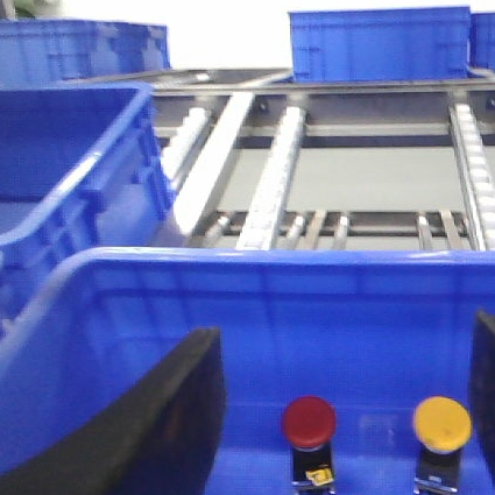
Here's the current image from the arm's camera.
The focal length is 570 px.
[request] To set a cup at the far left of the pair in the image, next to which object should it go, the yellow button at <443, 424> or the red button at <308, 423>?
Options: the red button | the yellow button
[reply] the red button
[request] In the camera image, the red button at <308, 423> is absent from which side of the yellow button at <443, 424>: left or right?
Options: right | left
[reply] right
